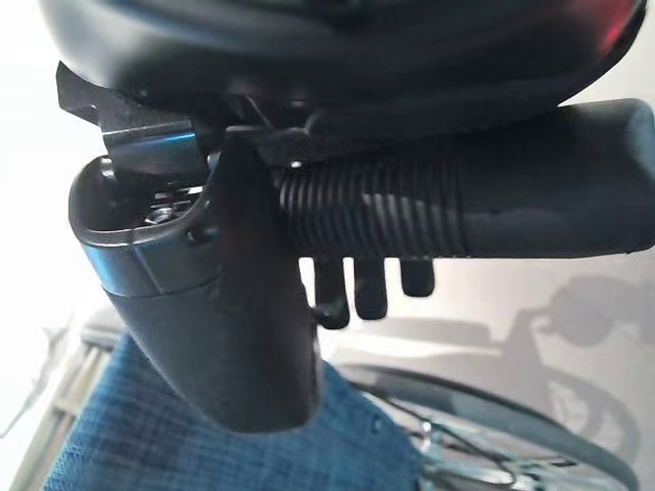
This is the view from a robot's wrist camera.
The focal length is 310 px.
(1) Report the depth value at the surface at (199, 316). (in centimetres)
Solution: Around 7 centimetres.
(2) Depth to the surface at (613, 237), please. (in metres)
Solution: Around 0.06 metres.
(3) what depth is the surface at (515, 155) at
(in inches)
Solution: Around 3 inches.
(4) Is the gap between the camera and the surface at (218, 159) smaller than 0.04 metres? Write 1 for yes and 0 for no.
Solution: 0
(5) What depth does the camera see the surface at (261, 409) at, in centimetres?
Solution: Around 9 centimetres.
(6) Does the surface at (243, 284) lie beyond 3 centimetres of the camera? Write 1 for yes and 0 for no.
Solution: 1
